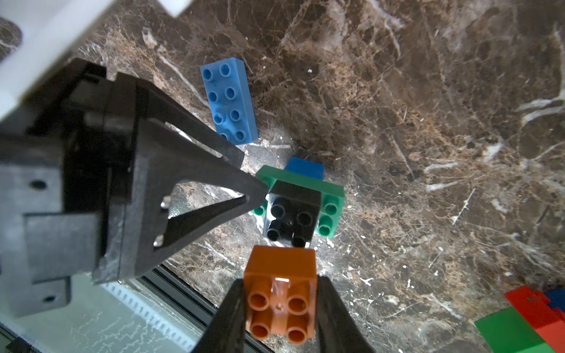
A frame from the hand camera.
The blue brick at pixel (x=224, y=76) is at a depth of six inches.
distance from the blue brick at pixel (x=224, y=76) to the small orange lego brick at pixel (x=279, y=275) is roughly six inches
